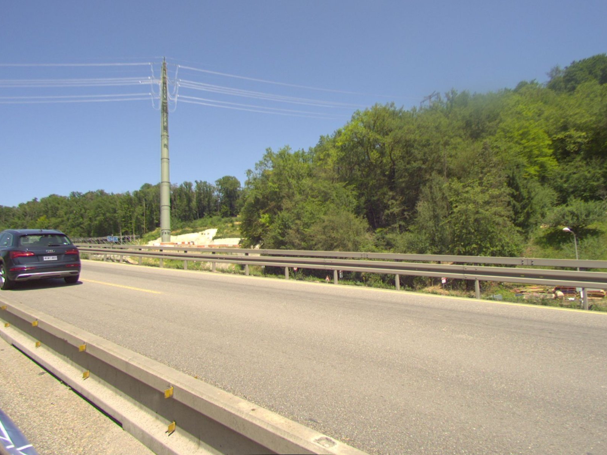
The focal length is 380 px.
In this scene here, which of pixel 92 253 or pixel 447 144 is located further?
pixel 447 144

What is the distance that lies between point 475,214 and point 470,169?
7721 millimetres

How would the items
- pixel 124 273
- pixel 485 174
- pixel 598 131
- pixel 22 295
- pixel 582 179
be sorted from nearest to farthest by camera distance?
pixel 22 295 < pixel 124 273 < pixel 485 174 < pixel 582 179 < pixel 598 131

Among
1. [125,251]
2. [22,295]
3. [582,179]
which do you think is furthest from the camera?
[582,179]

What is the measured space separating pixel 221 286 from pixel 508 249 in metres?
37.6

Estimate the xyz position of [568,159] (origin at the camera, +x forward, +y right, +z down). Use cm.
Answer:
(5715, 3932, -981)

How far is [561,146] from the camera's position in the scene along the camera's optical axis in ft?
191

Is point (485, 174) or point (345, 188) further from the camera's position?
point (345, 188)

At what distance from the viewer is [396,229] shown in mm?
56604

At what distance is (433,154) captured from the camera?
53984 mm

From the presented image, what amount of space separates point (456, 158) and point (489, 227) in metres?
12.7

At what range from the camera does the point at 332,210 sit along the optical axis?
51822 mm

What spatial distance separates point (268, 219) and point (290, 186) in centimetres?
842

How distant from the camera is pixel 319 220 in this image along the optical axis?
53901mm

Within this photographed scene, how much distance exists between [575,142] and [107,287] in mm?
67924

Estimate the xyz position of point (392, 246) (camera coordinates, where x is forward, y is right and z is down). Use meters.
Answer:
(51.18, 11.93, 2.44)

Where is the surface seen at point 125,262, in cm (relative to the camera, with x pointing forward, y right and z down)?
(2031, -967, 185)

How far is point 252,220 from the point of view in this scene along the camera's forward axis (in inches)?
3125

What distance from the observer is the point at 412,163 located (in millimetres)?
52713

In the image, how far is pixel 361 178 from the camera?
79818mm

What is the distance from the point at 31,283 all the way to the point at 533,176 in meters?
59.8

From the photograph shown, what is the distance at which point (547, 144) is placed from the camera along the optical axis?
2192 inches

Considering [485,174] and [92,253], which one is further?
[485,174]
